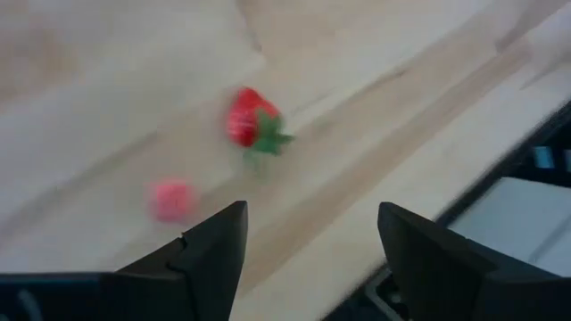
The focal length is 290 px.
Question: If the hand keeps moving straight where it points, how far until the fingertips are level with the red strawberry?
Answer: 3.8 in.

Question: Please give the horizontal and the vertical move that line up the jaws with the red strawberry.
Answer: Left 1.3 in, then up 0.6 in.

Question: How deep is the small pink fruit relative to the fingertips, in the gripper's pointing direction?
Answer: 2.7 in.

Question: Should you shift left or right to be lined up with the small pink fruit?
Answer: Left.

